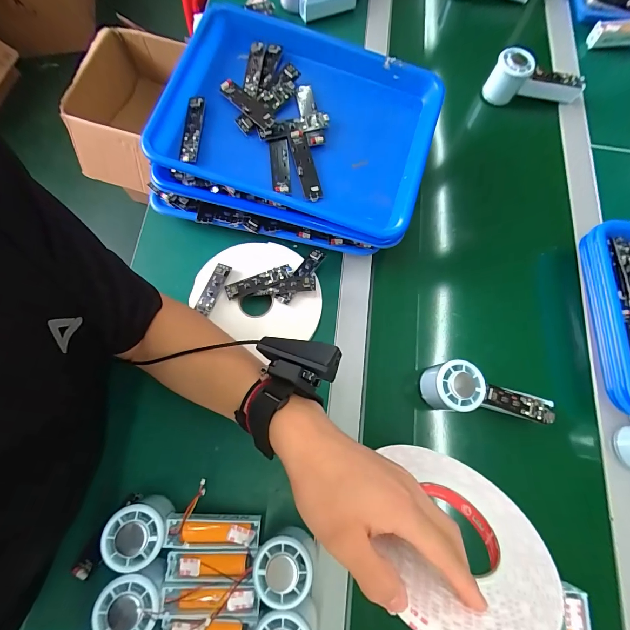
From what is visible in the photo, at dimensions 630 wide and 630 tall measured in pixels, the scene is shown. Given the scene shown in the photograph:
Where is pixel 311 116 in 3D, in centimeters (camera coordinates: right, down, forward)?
(-0.4, -25.4, 42.0)

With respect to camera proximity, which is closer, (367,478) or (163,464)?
(367,478)

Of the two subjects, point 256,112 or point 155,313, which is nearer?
point 155,313

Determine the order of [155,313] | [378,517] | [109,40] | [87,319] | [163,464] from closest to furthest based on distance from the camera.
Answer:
1. [378,517]
2. [87,319]
3. [155,313]
4. [163,464]
5. [109,40]

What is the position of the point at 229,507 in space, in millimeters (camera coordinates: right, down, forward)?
(-100, 227, 387)

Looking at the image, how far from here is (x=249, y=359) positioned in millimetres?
313

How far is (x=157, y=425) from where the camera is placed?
1.305ft

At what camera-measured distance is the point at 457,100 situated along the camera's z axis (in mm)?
1093

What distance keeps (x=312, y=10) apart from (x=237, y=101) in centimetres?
31.3

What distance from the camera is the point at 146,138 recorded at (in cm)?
37.7

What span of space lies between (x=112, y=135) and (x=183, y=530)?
1000 mm

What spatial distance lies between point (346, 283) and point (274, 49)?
0.318 meters

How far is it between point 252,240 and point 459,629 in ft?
1.437

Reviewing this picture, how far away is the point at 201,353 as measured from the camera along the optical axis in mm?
316

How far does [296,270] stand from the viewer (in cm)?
44.6

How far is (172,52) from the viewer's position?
966 mm

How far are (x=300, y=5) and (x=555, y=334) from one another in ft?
2.958

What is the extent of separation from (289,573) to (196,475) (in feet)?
0.502

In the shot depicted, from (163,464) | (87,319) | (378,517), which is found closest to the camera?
(378,517)

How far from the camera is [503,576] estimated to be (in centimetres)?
24.2

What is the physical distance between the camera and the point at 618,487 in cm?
40.5

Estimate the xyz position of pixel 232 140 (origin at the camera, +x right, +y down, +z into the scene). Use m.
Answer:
(-0.105, -0.221, 0.415)
